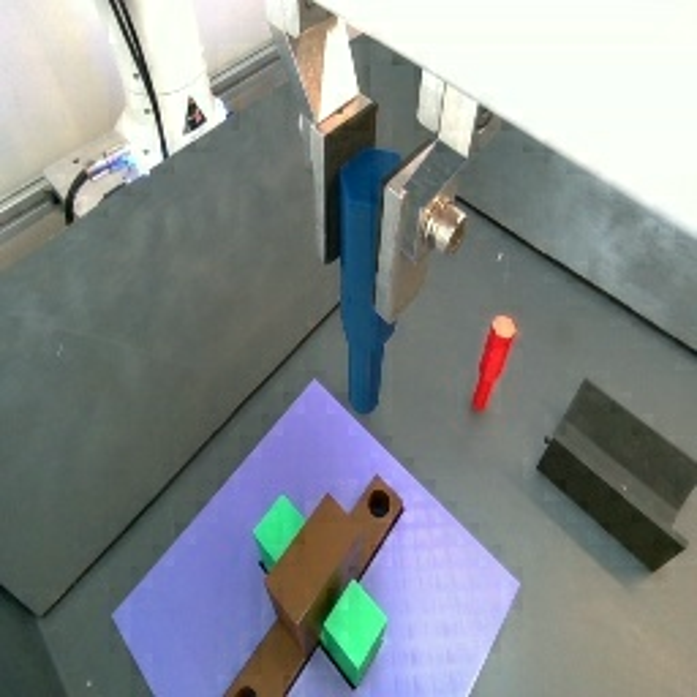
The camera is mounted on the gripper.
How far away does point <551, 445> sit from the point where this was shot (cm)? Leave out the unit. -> 41.7
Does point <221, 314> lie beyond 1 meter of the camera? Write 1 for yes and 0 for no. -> 0
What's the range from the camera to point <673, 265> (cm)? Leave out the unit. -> 51.6
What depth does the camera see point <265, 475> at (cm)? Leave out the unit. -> 38.7
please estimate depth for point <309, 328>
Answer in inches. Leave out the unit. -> 20.7
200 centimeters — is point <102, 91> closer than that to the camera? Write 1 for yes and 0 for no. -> 1
